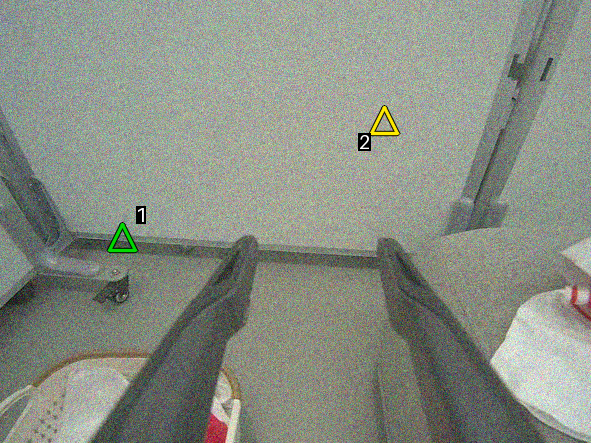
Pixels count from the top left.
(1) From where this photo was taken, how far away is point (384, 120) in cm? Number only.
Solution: 52.2
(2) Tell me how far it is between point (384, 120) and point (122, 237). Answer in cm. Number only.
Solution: 68.2
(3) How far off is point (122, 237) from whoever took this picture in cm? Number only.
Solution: 77.1
